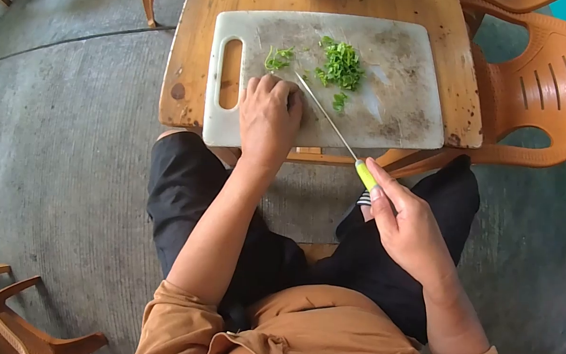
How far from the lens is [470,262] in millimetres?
992

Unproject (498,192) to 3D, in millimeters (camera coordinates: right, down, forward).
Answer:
(927, 83, 1004)

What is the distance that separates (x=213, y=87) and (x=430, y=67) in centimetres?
38.2

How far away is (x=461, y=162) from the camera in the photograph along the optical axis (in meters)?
0.470

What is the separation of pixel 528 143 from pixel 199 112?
56.50 inches

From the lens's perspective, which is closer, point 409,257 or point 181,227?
point 409,257

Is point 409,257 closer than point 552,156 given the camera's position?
Yes

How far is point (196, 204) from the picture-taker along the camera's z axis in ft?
1.473

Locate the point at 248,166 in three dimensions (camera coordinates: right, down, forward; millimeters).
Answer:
(-46, -14, 379)

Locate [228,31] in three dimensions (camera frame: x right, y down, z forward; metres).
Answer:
(-0.098, -0.248, 0.450)

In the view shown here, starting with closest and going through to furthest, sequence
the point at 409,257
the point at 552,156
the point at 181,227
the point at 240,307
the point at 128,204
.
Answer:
the point at 409,257 < the point at 240,307 < the point at 181,227 < the point at 552,156 < the point at 128,204

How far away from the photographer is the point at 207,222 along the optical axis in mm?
377

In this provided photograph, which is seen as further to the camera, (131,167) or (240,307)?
(131,167)

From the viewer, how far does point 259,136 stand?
379 mm

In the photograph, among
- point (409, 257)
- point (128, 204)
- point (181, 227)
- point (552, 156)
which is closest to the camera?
point (409, 257)

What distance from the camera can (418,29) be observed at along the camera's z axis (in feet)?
1.498

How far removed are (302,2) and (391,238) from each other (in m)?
0.438

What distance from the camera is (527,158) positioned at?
0.578m

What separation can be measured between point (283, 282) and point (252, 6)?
48.8 cm

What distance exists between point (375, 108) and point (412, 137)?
7.9 centimetres

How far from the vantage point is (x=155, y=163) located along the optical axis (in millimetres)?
470

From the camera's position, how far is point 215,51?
44.2 centimetres

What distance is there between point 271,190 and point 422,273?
0.757 metres
